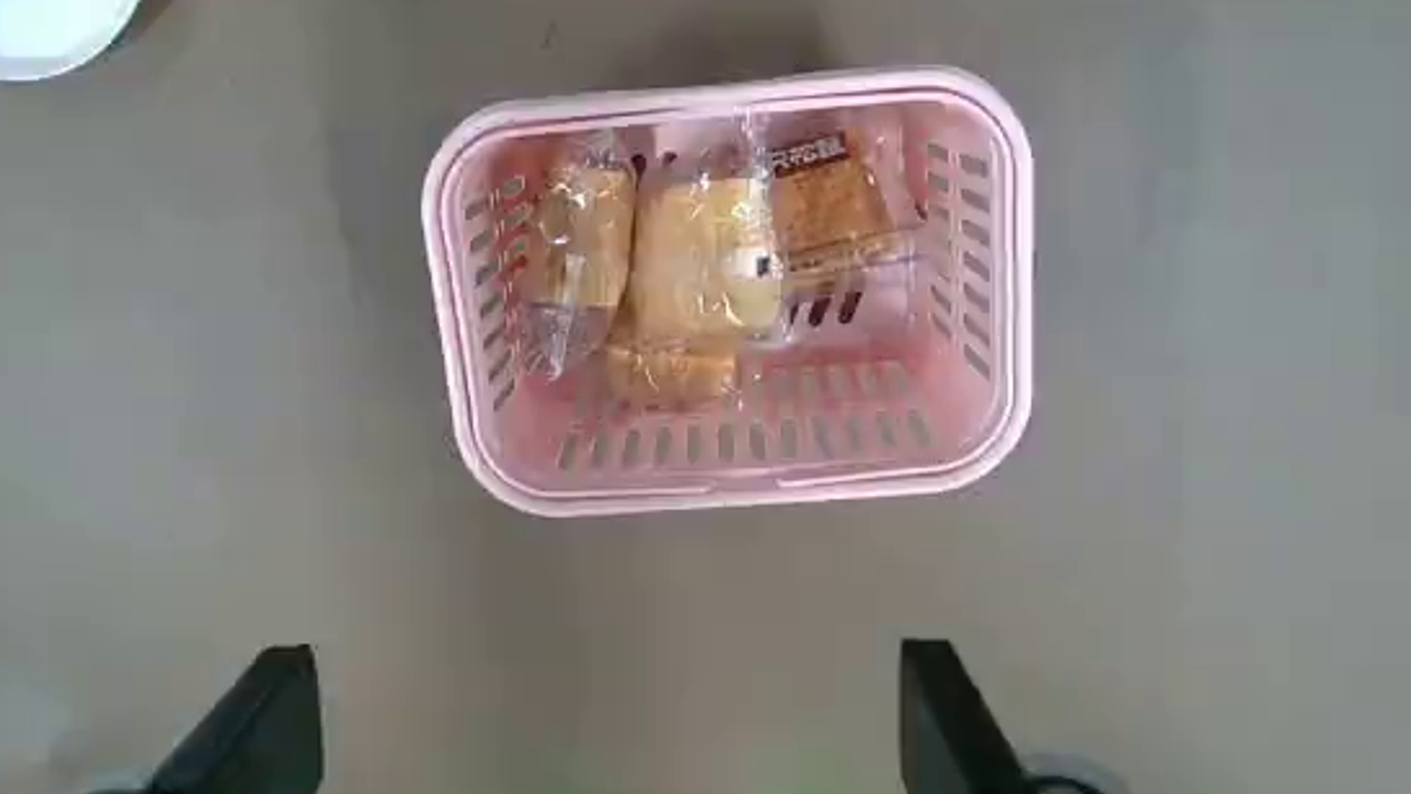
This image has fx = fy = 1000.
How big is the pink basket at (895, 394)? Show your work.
Actual span ≈ 27.3 cm
Edge pixels: (437, 311), (1030, 275)
Span in pixels = √((1030 − 437)² + (311 − 275)²) = 594 px
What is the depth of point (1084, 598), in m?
0.654
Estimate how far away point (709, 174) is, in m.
0.510
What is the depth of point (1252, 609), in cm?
65.0
